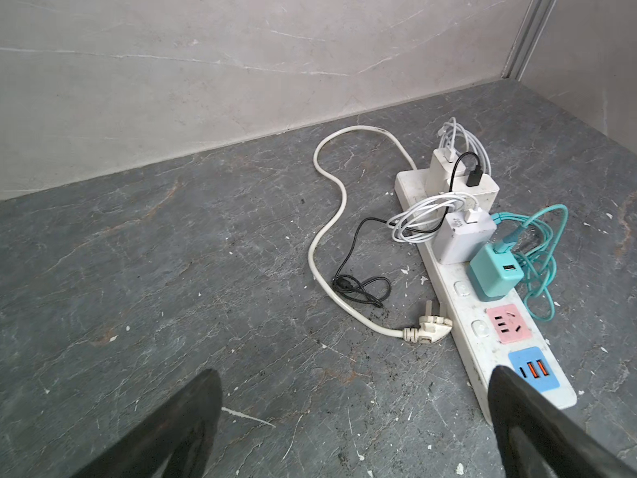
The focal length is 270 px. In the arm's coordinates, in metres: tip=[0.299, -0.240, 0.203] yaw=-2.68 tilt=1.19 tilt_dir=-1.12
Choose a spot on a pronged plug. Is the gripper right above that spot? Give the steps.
Pronged plug: at (428, 328)
Where the gripper would land: (348, 447)
Offset right in the picture: about 0.080 m
Offset up in the picture: about 0.091 m
Picture right, in the arm's axes = (cos(yaw), sin(yaw)) = (cos(-2.68), sin(-2.68)) = (-0.895, -0.445)
Picture up, in the arm's axes = (-sin(yaw), cos(yaw)) = (0.445, -0.895)
Move = offset right * picture right + offset up * picture up = 0.080 * (-0.895, -0.445) + 0.091 * (0.445, -0.895) = (-0.031, -0.117) m
Target = tip + move = (0.299, -0.240) + (-0.031, -0.117) = (0.268, -0.357) m
Length of the move = sqrt((-0.031)^2 + (-0.117)^2) = 0.121 m
Lined up (within 0.02 m)? 0.121 >= 0.02, so no
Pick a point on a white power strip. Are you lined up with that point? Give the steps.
White power strip: at (468, 312)
Where the gripper would land: (348, 447)
Offset right in the picture: about 0.123 m
Offset up in the picture: about 0.103 m
Picture right, in the arm's axes = (cos(yaw), sin(yaw)) = (cos(-2.68), sin(-2.68)) = (-0.895, -0.445)
Picture up, in the arm's axes = (-sin(yaw), cos(yaw)) = (0.445, -0.895)
Move = offset right * picture right + offset up * picture up = 0.123 * (-0.895, -0.445) + 0.103 * (0.445, -0.895) = (-0.064, -0.147) m
Target = tip + move = (0.299, -0.240) + (-0.064, -0.147) = (0.235, -0.387) m
Length of the move = sqrt((-0.064)^2 + (-0.147)^2) = 0.160 m
Lined up (within 0.02 m)? 0.160 >= 0.02, so no
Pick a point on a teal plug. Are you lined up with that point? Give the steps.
Teal plug: at (495, 273)
Where the gripper would land: (348, 447)
Offset right in the picture: about 0.140 m
Offset up in the picture: about 0.121 m
Picture right, in the arm's axes = (cos(yaw), sin(yaw)) = (cos(-2.68), sin(-2.68)) = (-0.895, -0.445)
Picture up, in the arm's axes = (-sin(yaw), cos(yaw)) = (0.445, -0.895)
Move = offset right * picture right + offset up * picture up = 0.140 * (-0.895, -0.445) + 0.121 * (0.445, -0.895) = (-0.071, -0.171) m
Target = tip + move = (0.299, -0.240) + (-0.071, -0.171) = (0.228, -0.411) m
Length of the move = sqrt((-0.071)^2 + (-0.171)^2) = 0.185 m
Lined up (within 0.02 m)? 0.185 >= 0.02, so no
